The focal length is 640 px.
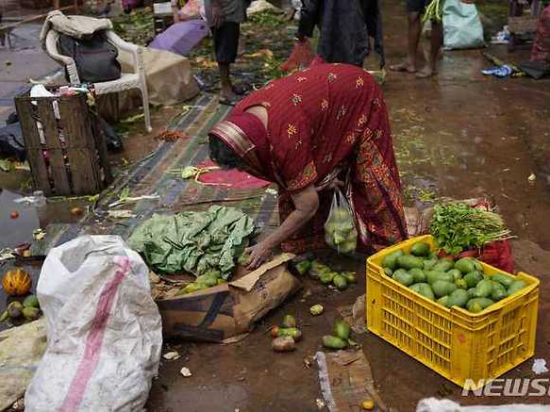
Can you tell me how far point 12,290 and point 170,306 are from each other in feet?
3.83

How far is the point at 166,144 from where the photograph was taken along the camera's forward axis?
637cm

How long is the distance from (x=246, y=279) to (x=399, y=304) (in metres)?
0.82

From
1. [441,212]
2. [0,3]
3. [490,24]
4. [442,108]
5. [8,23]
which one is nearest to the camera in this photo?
[441,212]

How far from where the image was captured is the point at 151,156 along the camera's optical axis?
20.0ft

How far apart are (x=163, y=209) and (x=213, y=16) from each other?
2841 mm

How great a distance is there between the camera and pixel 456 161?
5.63 metres

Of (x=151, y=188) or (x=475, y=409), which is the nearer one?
(x=475, y=409)

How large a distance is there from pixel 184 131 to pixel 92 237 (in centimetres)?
357

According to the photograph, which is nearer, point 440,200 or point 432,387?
point 432,387

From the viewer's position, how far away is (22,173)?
586 cm

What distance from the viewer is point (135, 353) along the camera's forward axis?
288cm

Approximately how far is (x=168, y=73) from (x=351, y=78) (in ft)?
13.7

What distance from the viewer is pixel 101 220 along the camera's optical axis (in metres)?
4.88

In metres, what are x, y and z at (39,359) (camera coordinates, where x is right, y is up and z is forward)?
(-1.16, -0.75, 3.16)

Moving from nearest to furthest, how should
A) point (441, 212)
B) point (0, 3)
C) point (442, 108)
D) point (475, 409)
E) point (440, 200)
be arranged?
point (475, 409) → point (441, 212) → point (440, 200) → point (442, 108) → point (0, 3)

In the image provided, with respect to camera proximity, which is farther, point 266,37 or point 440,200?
point 266,37

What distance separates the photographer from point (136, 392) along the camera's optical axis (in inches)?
111

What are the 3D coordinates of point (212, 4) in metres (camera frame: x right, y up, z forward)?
(-0.67, 2.18, 6.93)

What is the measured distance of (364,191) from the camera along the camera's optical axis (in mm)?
3880

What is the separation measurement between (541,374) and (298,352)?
3.88 feet

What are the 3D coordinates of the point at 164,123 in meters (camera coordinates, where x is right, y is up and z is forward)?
(-1.19, 0.89, 6.93)

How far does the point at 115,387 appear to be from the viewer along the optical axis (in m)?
2.74
